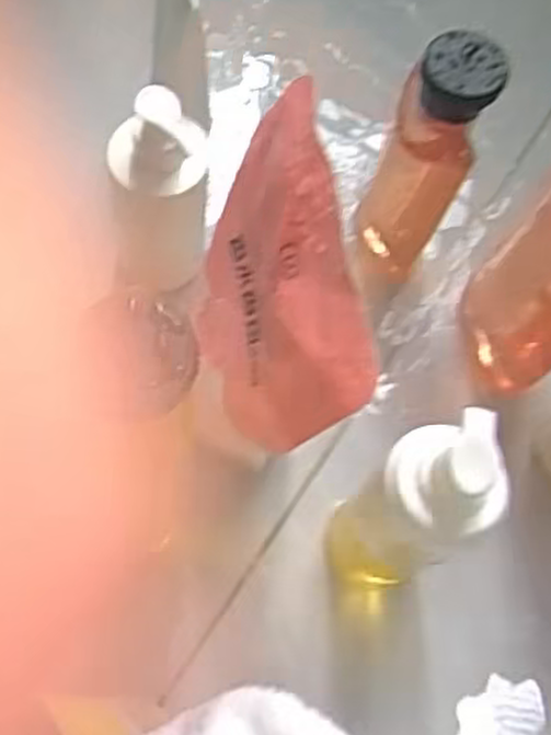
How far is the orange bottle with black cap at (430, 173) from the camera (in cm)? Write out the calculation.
Endpoints: (477, 31), (371, 284)
Real size ~ 15.0 cm
Apparent size = sqrt((477 - 371)**2 + (284 - 31)**2) = 274 px
Focal length ~ 840 px
Distance = focal length * real size / apparent size = 840 * 15.0 / 274 = 46.0 cm
